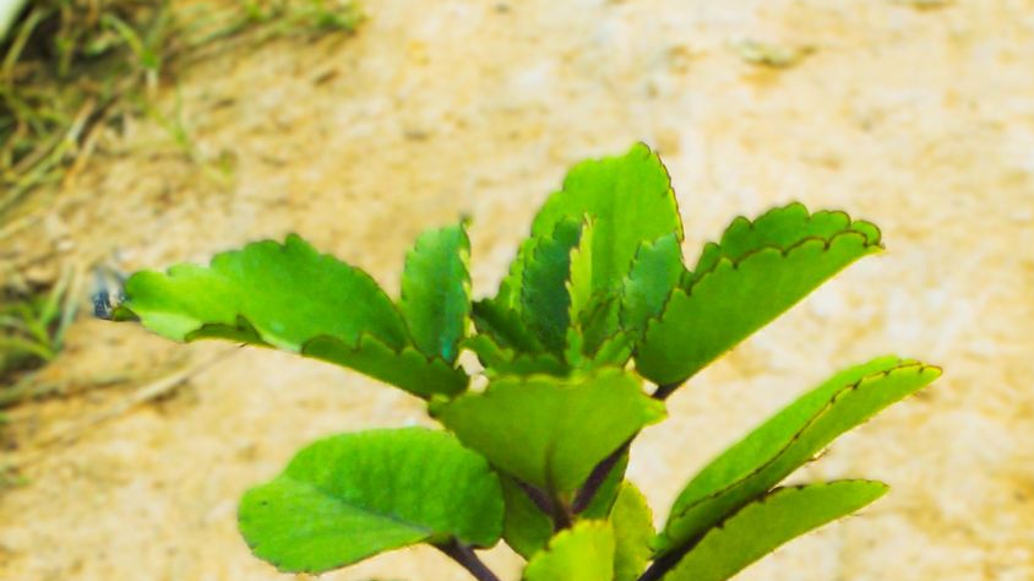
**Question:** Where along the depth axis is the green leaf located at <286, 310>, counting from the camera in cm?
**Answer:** roughly 69 centimeters

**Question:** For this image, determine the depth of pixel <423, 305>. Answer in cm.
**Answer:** roughly 71 centimeters

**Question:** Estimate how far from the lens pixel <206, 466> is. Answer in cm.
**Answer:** roughly 122 centimeters

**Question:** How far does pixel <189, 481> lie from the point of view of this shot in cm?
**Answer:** roughly 121 centimeters

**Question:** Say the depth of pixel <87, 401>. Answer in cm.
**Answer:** roughly 130 centimeters

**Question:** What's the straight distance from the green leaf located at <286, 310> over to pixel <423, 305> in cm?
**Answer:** roughly 4 centimeters

